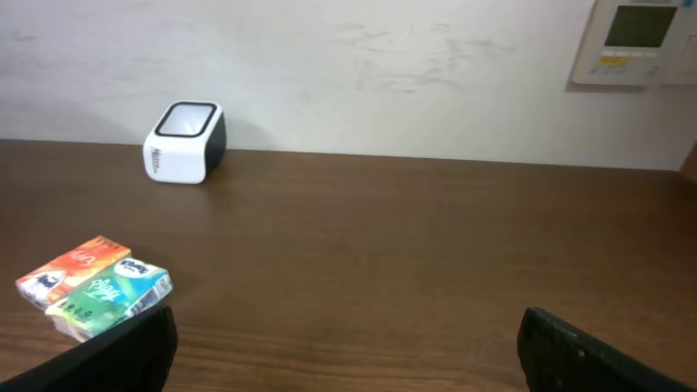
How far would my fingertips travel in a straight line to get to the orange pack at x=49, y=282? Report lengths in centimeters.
32.2
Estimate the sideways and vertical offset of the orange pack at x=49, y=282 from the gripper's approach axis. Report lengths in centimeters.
left: 25.1, then down: 11.9
